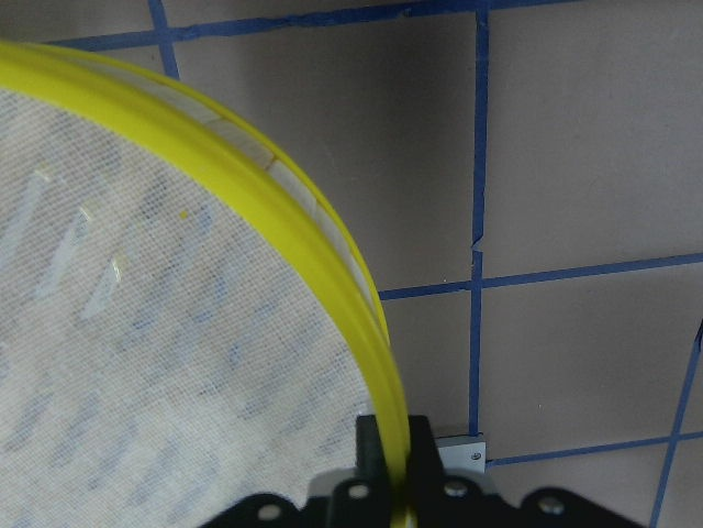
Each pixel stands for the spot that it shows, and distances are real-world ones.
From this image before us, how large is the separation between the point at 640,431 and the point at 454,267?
0.32m

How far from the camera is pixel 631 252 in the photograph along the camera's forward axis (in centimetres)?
48.0

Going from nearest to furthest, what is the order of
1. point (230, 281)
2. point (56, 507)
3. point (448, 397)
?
1. point (230, 281)
2. point (56, 507)
3. point (448, 397)

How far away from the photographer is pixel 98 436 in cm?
16.3

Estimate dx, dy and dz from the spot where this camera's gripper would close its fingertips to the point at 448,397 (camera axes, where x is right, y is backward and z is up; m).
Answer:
(0.089, -0.382, -0.084)

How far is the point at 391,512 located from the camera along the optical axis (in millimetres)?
116

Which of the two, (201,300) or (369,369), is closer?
(369,369)

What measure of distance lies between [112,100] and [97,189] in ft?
0.14

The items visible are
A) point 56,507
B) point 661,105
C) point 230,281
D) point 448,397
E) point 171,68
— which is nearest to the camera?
point 230,281

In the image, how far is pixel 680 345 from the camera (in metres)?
0.53

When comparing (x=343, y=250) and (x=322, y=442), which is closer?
(x=343, y=250)

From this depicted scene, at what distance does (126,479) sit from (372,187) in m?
0.31

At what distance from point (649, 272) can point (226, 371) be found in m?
0.47

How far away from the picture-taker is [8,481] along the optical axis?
161 mm

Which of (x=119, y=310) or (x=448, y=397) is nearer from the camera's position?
(x=119, y=310)

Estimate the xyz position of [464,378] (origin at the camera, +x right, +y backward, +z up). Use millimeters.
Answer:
(115, -533, -120)

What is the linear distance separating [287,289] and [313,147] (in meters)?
0.30

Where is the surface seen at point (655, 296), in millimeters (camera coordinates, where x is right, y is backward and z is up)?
(298, -504, -32)

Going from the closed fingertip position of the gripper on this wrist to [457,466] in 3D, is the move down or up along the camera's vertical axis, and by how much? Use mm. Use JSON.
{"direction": "down", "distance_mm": 171}

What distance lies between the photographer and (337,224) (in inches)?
5.04

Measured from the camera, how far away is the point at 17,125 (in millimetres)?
119

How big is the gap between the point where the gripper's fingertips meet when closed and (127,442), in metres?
0.09

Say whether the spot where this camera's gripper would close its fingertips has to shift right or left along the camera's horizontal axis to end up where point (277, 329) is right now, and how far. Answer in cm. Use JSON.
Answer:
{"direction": "left", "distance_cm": 3.3}

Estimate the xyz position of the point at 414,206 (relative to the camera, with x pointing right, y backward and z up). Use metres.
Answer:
(0.053, -0.445, 0.050)

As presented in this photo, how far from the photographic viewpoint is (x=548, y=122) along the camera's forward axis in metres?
0.42

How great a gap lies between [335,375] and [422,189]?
12.38 inches

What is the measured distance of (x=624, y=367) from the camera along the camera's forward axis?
1.774 ft
